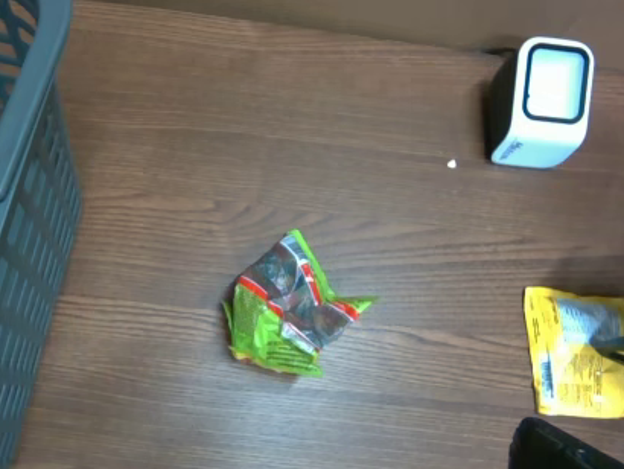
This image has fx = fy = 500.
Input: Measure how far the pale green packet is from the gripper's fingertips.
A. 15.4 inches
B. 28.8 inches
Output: A.
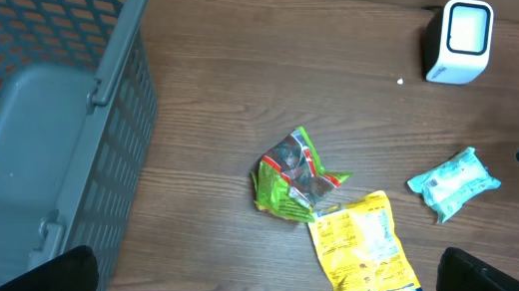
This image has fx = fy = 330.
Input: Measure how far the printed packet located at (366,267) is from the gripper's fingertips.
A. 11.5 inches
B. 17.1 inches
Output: B.
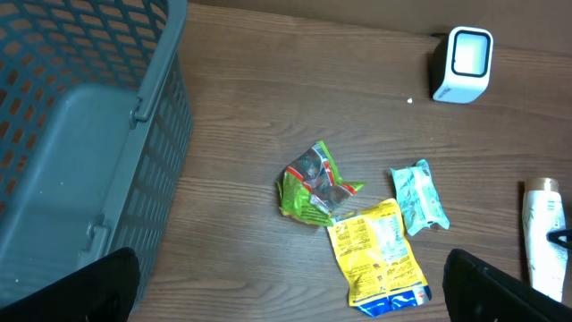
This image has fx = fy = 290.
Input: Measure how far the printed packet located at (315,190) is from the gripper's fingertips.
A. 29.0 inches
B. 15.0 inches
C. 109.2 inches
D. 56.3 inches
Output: B.
